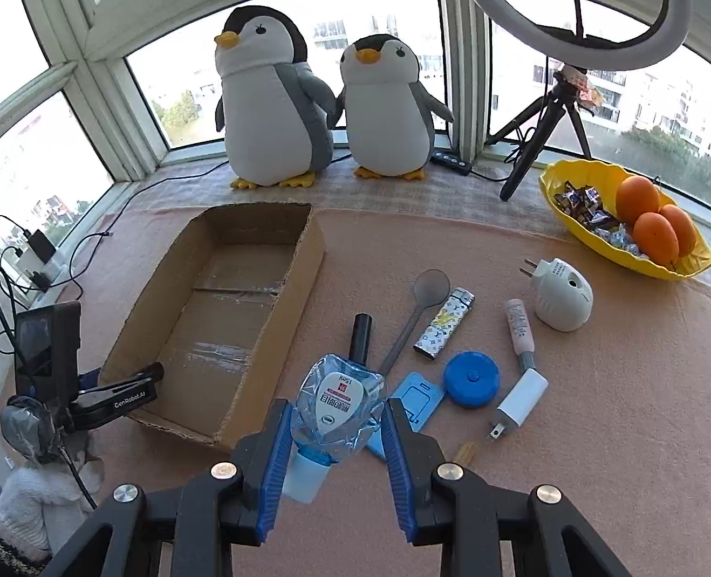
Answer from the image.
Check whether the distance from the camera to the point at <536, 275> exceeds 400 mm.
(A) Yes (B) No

B

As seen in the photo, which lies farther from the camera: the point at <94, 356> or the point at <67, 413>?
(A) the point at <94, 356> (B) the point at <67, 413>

A

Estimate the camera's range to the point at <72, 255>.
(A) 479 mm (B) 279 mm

A

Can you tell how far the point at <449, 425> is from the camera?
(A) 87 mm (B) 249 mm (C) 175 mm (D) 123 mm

B

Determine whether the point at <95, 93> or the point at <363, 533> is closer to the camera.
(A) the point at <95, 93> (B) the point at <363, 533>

B

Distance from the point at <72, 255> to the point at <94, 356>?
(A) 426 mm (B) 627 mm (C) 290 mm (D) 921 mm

C

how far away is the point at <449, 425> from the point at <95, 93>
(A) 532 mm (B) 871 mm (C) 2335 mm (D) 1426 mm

B

